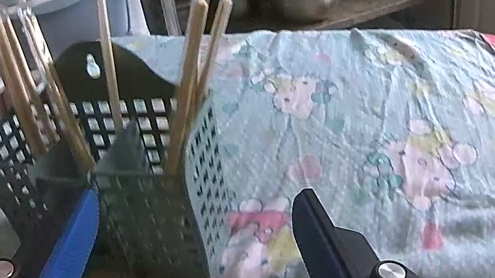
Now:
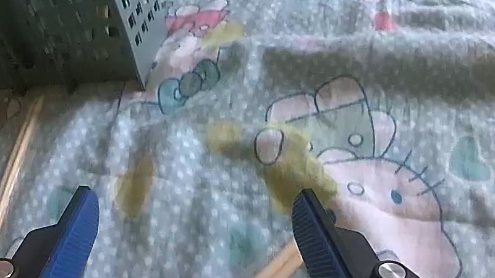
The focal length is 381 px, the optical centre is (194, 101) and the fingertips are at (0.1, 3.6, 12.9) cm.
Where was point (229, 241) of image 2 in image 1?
out of view
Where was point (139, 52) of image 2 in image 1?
[212, 263]
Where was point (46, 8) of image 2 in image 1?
[127, 221]
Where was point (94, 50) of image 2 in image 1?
[169, 258]
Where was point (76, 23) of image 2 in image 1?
[156, 238]
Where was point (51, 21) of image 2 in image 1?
[130, 231]
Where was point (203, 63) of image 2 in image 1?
out of view
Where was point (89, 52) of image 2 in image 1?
[163, 258]
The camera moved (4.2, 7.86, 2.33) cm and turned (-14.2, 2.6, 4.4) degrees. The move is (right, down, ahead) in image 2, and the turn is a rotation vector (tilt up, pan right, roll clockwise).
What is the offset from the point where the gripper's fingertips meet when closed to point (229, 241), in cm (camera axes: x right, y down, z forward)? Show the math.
In image 1: out of view, so can't triangulate
Depth ≈ 15.7 cm
Right of the camera ≈ 1.5 cm
Down from the camera ≈ 6.1 cm
Offset = (right, down, depth) − fingertips = (1.5, 6.1, 15.7) − (0.1, 3.6, 12.9) = (1.4, 2.5, 2.8) cm
Is that point where the fingertips would close? no
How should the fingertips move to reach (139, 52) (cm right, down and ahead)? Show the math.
In image 1: (212, 263)
Lens distortion: too large to triangulate
Depth ≈ 24.0 cm
Right of the camera = (x − centre x) × depth / focal length = (139 − 194) × 24.0 / 381 = -3.5 cm
Down from the camera = (y − centre y) × depth / focal length = (52 − 101) × 24.0 / 381 = -3.1 cm
Offset = (right, down, depth) − fingertips = (-3.5, -3.1, 24.0) − (0.1, 3.6, 12.9) = (-3.6, -6.7, 11.1) cm
Is that point where the fingertips would close? no
